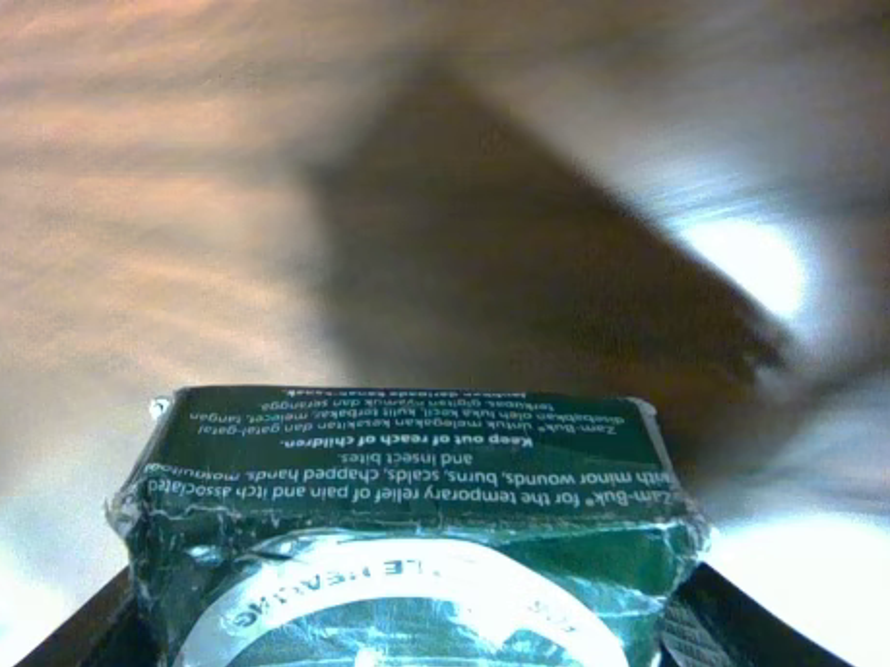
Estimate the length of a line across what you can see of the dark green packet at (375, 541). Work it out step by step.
True size ≈ 5.7 cm
Endpoints: (127, 541), (706, 541)
Size in the image = 706 - 127 = 579 px
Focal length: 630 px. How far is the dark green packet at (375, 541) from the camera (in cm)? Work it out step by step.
Depth = focal length × true size / size in the image = 630 × 5.7 / 579 = 6.2 cm
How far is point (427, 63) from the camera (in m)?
0.071
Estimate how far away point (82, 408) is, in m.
0.201
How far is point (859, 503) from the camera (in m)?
0.074
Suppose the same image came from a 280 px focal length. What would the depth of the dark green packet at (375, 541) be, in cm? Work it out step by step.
Depth = focal length × true size / size in the image = 280 × 5.7 / 579 = 2.8 cm
